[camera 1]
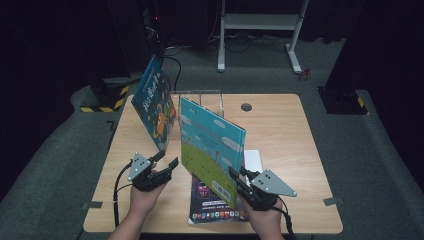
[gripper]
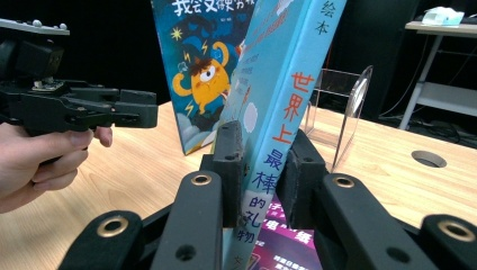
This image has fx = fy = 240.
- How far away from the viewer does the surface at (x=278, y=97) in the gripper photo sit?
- ~0.079 m.
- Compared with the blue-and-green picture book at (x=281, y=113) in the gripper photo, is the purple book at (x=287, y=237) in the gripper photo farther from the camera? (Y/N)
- Y.
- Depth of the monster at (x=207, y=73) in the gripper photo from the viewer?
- ~0.404 m.
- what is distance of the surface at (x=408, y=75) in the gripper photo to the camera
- ~1.609 m.
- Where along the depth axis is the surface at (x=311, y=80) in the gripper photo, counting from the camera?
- ~0.077 m.
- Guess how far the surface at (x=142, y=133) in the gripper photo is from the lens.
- ~0.491 m.
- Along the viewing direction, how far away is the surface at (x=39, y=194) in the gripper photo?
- ~0.258 m.
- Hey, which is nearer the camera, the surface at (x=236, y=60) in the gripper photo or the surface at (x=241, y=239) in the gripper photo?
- The surface at (x=241, y=239) in the gripper photo.
